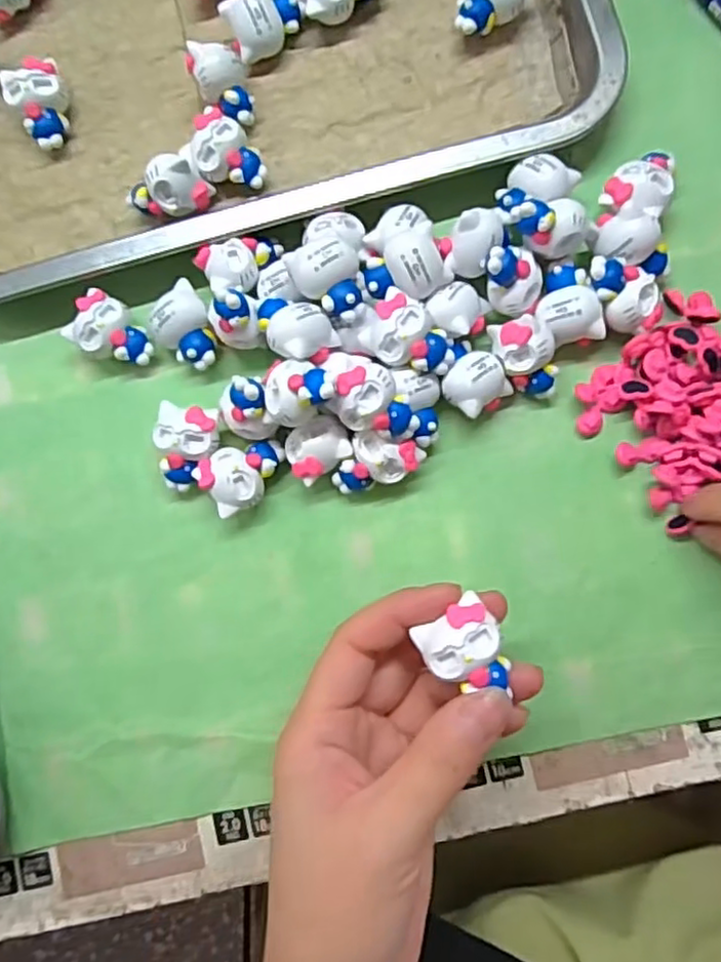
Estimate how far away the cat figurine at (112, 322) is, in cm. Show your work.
Opposite edges: (74, 302), (154, 353)
Actual size ≈ 3.9 cm
Size in pixels = √((154 - 74)² + (353 - 302)²) = 95 px
Focal length ≈ 680 px
Depth = focal length · actual size / size in pixels = 680 · 3.9 / 95 = 27.9 cm
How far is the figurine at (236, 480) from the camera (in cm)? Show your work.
Opposite edges: (199, 489), (274, 442)
Actual size ≈ 3.6 cm
Size in pixels = √((274 - 199)² + (489 - 442)²) = 89 px
Depth = focal length · actual size / size in pixels = 680 · 3.6 / 89 = 27.5 cm
